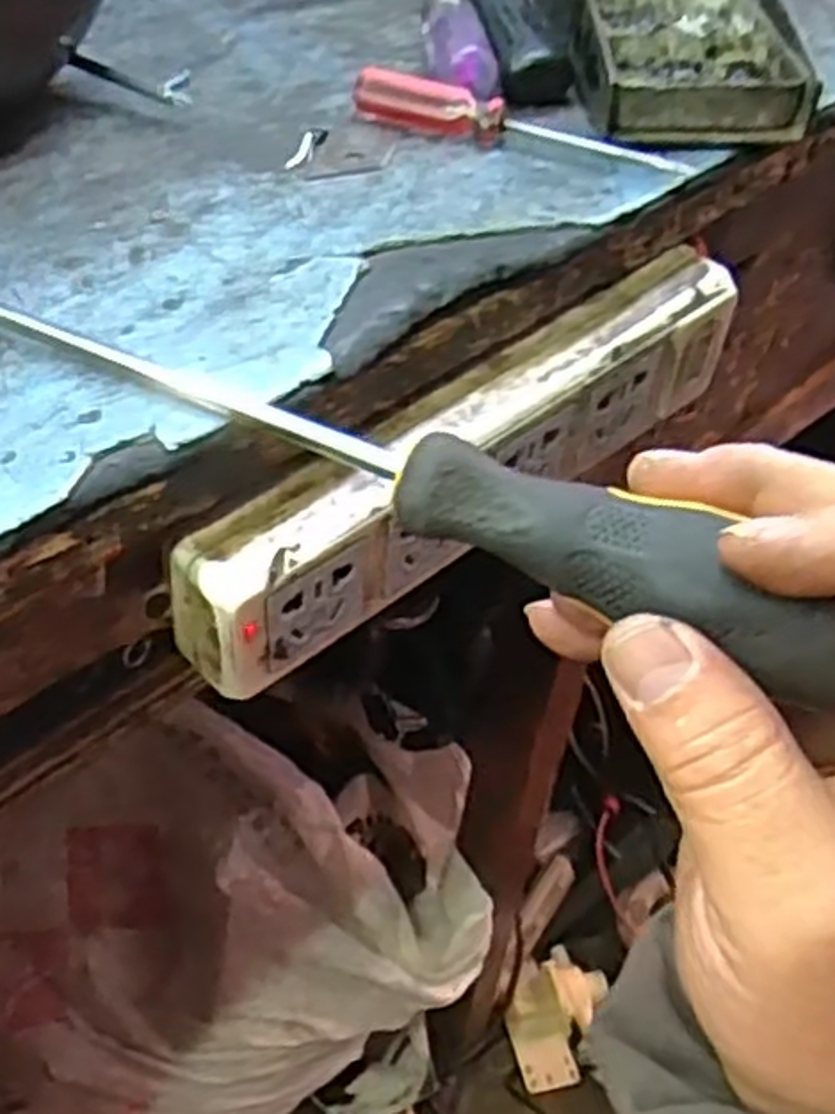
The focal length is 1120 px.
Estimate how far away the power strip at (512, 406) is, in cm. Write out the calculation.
Edge pixels: (178, 646), (731, 276)
Real size ~ 20.2 cm
Size in the image = sqrt((731 - 178)**2 + (646 - 276)**2) = 665 px
Distance = focal length * real size / size in the image = 1120 * 20.2 / 665 = 34.0 cm
